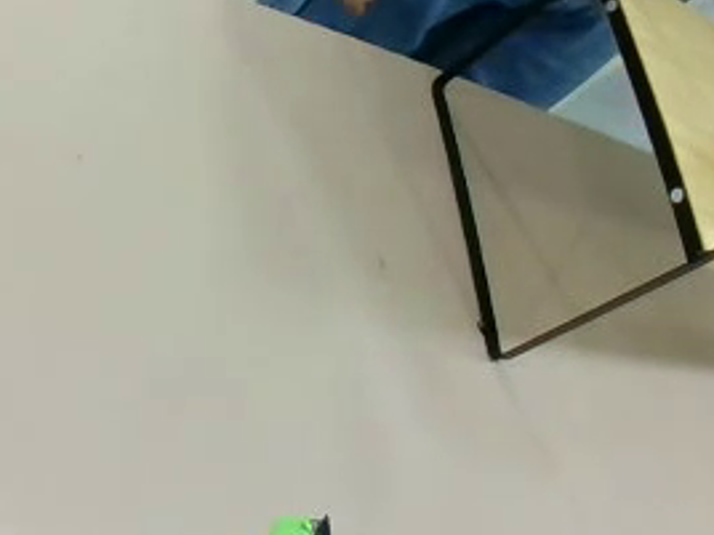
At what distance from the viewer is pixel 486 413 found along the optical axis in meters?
0.663

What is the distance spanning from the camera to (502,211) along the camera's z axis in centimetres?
77.0

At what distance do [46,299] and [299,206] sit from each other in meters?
0.205

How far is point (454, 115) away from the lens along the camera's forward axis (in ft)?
2.566

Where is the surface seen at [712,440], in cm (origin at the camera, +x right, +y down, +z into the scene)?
(32.8, 15.3, 83.3)

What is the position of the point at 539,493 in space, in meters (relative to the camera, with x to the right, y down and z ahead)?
(0.132, 0.158, 0.662)

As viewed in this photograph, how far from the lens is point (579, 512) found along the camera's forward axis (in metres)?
0.682

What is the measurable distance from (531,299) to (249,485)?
0.321m

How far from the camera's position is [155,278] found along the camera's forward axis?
53.3cm

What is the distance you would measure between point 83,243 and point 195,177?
0.331ft

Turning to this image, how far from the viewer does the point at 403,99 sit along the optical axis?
0.752 m

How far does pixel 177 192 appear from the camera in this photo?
57.0cm

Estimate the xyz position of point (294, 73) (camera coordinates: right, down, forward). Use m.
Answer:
(-0.043, -0.140, 0.683)

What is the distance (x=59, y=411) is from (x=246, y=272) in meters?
0.162

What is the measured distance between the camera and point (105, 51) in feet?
1.906

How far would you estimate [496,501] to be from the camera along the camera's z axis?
2.079ft

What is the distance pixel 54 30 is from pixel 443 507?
0.387 meters

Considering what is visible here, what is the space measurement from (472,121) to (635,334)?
23.2cm
